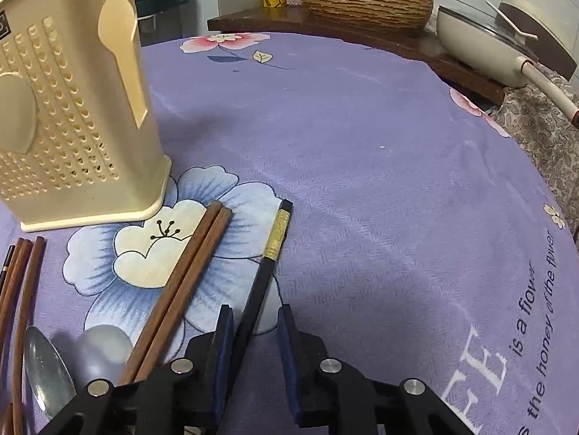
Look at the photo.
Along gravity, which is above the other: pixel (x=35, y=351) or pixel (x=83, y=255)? It's pixel (x=35, y=351).
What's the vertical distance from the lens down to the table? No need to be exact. It's 0.13 meters up.
